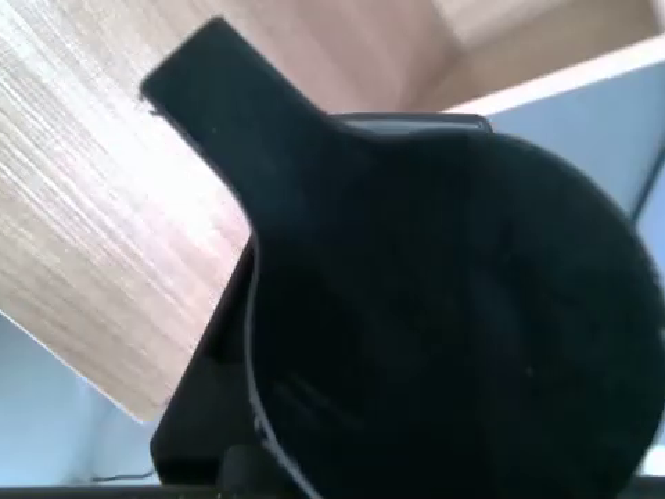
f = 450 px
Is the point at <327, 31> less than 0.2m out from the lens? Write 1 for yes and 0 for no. 0
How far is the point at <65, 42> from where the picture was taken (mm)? 296mm
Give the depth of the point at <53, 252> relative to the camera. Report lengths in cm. 29.5cm
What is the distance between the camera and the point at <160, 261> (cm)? 33.1cm
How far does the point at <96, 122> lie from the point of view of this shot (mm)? 306mm
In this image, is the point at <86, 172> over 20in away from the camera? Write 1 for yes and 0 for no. 0
